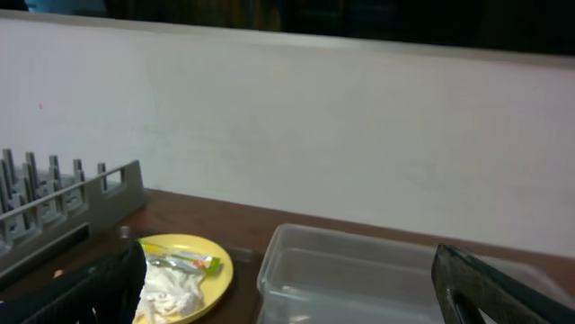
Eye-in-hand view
Input: If the gripper were to line up with the yellow plate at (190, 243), would it shift left or right?
Output: Left.
Input: gripper pushed 500 millimetres where it points... still short of the yellow plate? Write 1 for yes and 0 for no.
Output: 0
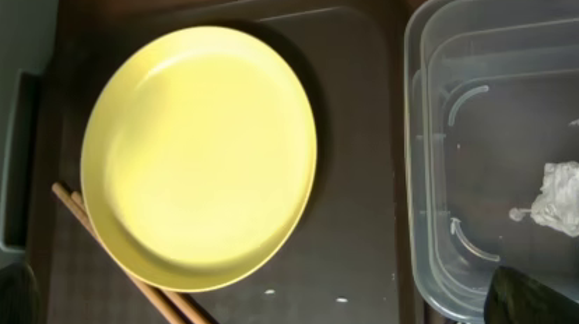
Input: If the gripper were to line up with the yellow plate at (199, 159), would it shift left or right?
Output: Left.
Input: gripper pushed 340 millimetres where it points... still short of the yellow plate? Write 1 for yes and 0 for no.
Output: 0
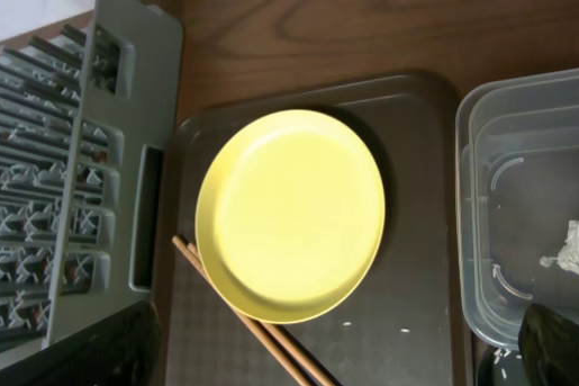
Input: If the gripper were to line up with the yellow plate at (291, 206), would it shift left or right?
Output: Left.
Input: gripper pushed 100 millimetres where it points... still short of the yellow plate? Write 1 for yes and 0 for no.
Output: 1
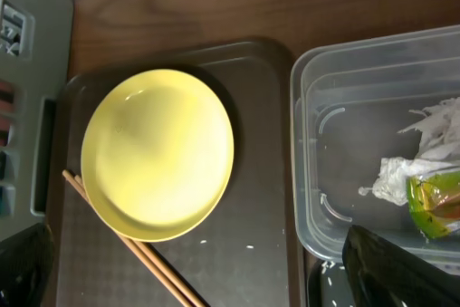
Input: If the gripper were to line up with the yellow plate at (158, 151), would it shift left or right?
Output: Left.
Input: gripper pushed 100 millimetres where it points... still short of the yellow plate? Write 1 for yes and 0 for no.
Output: 1
